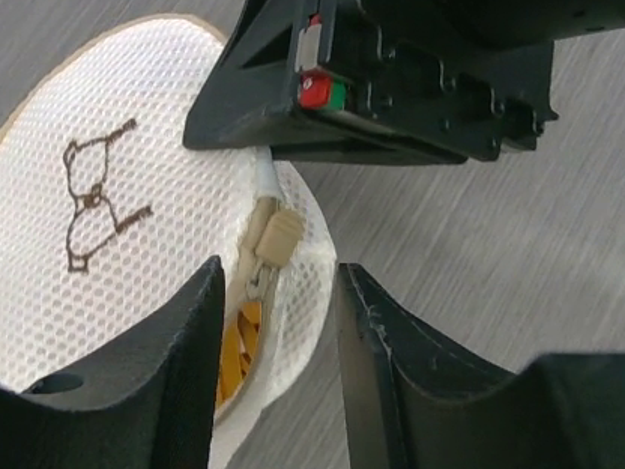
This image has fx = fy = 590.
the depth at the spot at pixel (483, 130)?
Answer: Estimated at 14.1 centimeters.
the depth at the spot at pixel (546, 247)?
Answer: Estimated at 28.7 centimeters.
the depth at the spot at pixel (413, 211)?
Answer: Estimated at 30.3 centimeters.
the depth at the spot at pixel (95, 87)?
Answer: Estimated at 22.4 centimeters.
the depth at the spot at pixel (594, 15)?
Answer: Estimated at 10.7 centimeters.
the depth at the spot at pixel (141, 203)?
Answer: Estimated at 19.8 centimeters.
